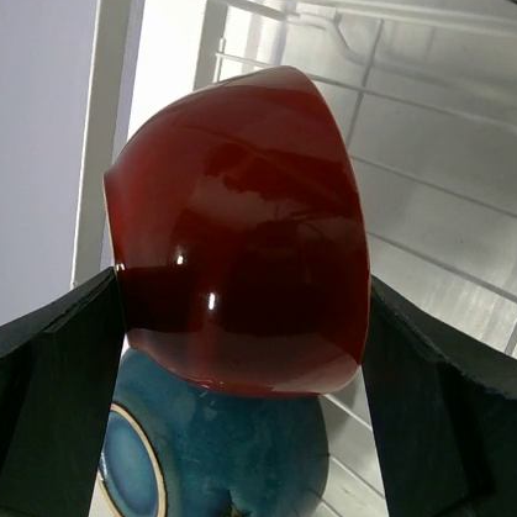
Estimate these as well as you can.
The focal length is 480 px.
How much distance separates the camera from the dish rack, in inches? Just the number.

7.8

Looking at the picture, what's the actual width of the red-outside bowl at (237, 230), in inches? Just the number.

2.6

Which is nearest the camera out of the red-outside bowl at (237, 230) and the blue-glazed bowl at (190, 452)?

red-outside bowl

